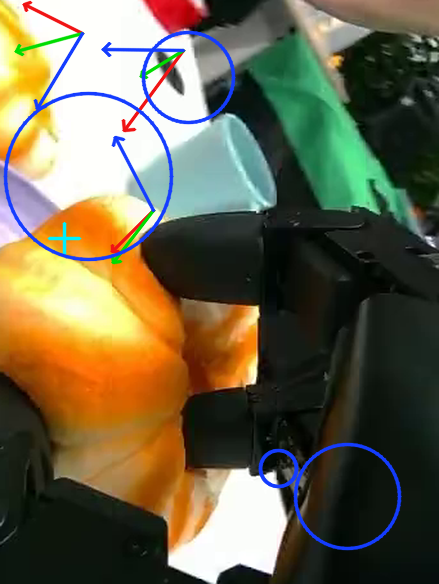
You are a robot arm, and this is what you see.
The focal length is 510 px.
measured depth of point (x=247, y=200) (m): 0.354
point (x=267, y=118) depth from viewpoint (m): 0.987
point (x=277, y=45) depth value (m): 1.040
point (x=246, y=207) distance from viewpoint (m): 0.357
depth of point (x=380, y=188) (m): 1.173
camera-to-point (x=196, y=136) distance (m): 0.371
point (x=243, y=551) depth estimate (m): 0.358
